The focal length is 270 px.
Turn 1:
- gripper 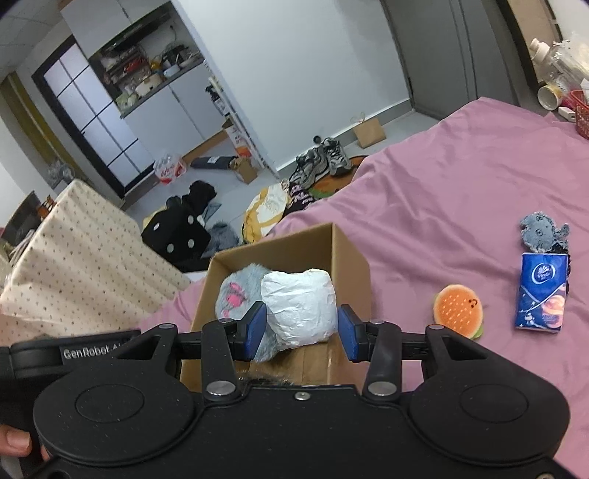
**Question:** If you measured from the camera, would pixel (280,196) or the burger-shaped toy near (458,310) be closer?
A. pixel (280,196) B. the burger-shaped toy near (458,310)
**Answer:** B. the burger-shaped toy near (458,310)

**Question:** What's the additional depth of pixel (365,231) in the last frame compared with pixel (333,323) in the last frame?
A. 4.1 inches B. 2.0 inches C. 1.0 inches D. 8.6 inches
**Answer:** D. 8.6 inches

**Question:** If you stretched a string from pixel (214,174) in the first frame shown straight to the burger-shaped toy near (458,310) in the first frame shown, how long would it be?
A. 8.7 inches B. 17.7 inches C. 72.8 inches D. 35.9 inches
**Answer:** C. 72.8 inches

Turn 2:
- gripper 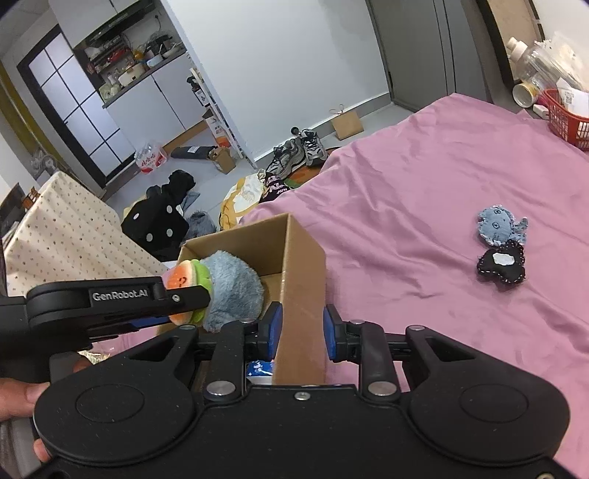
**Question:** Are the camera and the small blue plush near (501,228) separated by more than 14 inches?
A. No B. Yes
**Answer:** A. No

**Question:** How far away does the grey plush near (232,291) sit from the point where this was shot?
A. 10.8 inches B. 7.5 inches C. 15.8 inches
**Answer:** A. 10.8 inches

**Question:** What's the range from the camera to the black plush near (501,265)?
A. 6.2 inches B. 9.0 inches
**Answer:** B. 9.0 inches

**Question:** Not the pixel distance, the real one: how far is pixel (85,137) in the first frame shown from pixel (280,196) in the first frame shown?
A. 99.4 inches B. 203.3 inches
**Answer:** A. 99.4 inches

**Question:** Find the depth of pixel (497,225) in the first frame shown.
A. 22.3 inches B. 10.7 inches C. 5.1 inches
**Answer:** B. 10.7 inches

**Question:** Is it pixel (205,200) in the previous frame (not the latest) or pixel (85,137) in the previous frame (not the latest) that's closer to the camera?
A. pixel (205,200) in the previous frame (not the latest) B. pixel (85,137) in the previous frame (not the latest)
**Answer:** A. pixel (205,200) in the previous frame (not the latest)

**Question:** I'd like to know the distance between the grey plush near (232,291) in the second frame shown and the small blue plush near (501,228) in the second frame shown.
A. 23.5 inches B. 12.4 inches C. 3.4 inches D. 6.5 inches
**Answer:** B. 12.4 inches

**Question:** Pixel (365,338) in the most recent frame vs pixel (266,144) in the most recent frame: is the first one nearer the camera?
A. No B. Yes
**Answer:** B. Yes

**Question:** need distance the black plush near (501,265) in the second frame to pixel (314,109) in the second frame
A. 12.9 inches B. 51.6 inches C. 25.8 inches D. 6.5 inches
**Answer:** B. 51.6 inches

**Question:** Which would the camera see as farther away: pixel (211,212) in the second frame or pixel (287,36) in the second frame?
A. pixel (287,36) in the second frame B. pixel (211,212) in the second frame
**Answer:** B. pixel (211,212) in the second frame

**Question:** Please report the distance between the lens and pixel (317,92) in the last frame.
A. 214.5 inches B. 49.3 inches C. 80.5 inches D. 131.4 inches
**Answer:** B. 49.3 inches

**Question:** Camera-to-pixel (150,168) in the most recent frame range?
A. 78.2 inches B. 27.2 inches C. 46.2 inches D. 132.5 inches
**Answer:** A. 78.2 inches

